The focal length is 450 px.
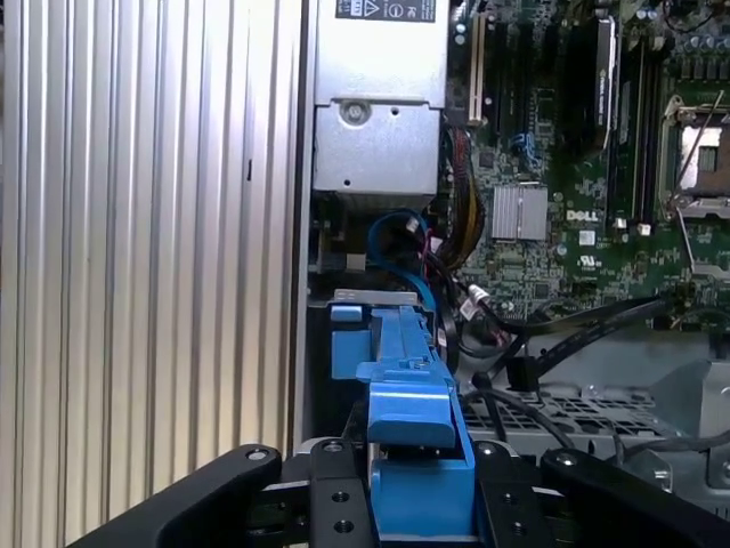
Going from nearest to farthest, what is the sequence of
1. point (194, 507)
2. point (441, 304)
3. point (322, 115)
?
1. point (194, 507)
2. point (322, 115)
3. point (441, 304)

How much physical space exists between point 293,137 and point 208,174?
0.081m

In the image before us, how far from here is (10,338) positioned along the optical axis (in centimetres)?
39.6

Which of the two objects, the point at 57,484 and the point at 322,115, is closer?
the point at 322,115

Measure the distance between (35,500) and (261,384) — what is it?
0.757 ft

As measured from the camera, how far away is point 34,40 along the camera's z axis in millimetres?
390

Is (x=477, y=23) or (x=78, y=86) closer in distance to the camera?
(x=477, y=23)

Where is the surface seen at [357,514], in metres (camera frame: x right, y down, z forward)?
(-0.002, 0.044, 0.084)

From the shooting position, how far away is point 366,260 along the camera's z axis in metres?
0.297

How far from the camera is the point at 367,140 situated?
0.226 meters

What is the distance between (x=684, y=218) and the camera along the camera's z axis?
367 millimetres

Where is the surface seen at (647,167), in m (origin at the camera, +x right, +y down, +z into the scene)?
(0.224, -0.089, 0.356)

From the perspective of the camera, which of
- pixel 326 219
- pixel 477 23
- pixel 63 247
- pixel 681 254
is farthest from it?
pixel 63 247

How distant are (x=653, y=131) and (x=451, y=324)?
24.5cm

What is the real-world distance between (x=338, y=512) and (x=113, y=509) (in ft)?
1.368

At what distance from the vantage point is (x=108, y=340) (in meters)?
0.399

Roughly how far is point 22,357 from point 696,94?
619mm

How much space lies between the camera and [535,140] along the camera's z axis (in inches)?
14.38

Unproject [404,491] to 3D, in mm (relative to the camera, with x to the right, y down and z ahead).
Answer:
(9, 49, 103)

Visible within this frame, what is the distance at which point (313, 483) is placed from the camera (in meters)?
0.096

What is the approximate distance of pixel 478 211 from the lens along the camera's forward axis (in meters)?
0.297

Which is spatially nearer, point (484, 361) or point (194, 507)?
point (194, 507)

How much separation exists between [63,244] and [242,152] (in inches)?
7.07
